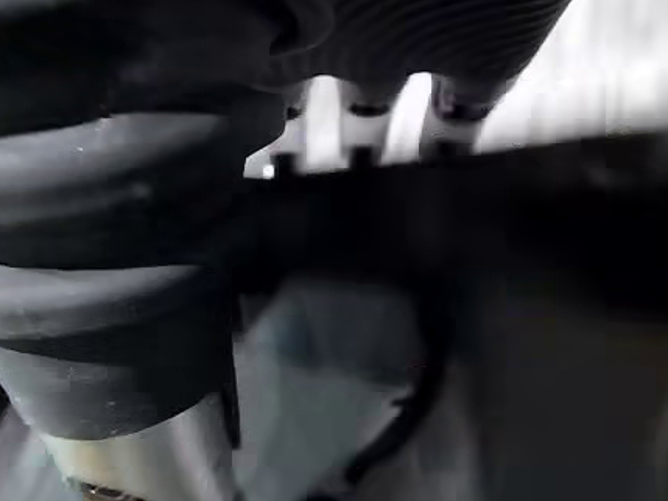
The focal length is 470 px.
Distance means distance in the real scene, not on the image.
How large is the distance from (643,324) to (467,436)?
37 mm

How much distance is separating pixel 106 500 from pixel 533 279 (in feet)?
0.283

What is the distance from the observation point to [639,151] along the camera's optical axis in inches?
4.07

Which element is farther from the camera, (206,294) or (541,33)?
(541,33)

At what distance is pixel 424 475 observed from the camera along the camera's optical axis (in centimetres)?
8.6

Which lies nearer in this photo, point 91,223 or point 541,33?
point 91,223

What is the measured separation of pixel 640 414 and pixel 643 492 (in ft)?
0.040

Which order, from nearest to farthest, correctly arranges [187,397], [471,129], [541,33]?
[187,397]
[541,33]
[471,129]

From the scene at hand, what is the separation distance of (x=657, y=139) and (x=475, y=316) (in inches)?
2.03

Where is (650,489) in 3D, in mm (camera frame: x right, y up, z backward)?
(47, -36, -73)

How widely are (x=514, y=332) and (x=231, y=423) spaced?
58 millimetres

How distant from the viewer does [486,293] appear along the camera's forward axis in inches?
4.02

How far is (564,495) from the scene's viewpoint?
0.250 ft

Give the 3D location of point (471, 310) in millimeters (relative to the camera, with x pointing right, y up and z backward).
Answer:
(29, -13, -101)

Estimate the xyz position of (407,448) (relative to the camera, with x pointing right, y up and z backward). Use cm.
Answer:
(1.4, -3.8, -9.0)

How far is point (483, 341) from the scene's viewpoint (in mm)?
96

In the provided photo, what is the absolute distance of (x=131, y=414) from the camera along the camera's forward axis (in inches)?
2.11

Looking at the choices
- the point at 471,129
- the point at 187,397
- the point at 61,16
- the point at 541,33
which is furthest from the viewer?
the point at 471,129

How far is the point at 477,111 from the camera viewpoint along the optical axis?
0.351 ft

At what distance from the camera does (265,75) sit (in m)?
0.063

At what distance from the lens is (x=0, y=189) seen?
3.7cm
